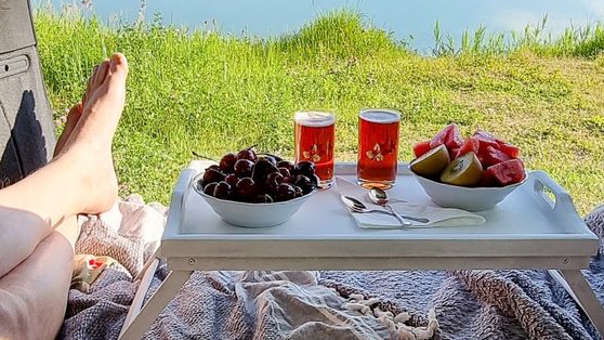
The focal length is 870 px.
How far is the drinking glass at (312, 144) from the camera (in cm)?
155.1
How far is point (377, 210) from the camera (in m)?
1.413
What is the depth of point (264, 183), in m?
1.330
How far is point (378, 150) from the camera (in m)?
1.553
